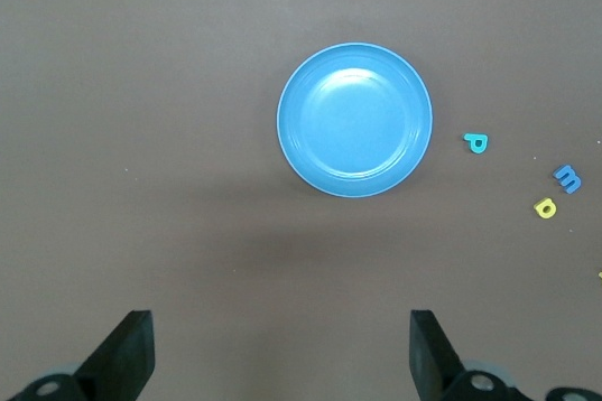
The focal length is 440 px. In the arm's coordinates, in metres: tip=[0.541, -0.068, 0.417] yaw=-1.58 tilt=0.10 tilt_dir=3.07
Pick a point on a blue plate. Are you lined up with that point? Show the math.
Blue plate: at (353, 120)
Spot straight below the gripper: (304, 143)
Offset right in the image: about 0.065 m
Offset up in the image: about 0.029 m
Image right, in the arm's axes = (cos(yaw), sin(yaw)) = (cos(-1.58), sin(-1.58)) = (-0.009, -1.000)
Image up, in the arm's axes = (-sin(yaw), cos(yaw)) = (1.000, -0.009)
Move = offset right * image right + offset up * image up = 0.065 * (-0.009, -1.000) + 0.029 * (1.000, -0.009) = (0.028, -0.065) m
Target = tip + move = (0.541, -0.068) + (0.028, -0.065) = (0.569, -0.133) m
Length of the move = sqrt(0.028^2 + (-0.065)^2) = 0.071 m
Lined up (within 0.02 m)? 0.071 >= 0.02, so no
